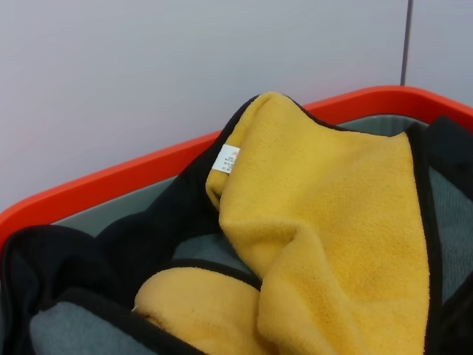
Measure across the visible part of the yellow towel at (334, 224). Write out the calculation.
Physical size ≈ 12.1 cm
Endpoints: (220, 224), (421, 224)
Apparent size = 421 - 220 = 201 px
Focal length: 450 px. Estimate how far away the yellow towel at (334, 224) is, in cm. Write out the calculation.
Distance = focal length * physical size / apparent size = 450 * 12.1 / 201 = 27.1 cm
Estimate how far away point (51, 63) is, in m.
0.33
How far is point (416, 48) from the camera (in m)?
0.43
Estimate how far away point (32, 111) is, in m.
0.34
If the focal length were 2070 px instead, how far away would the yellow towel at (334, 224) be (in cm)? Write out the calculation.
Distance = focal length * physical size / apparent size = 2070 * 12.1 / 201 = 124.6 cm
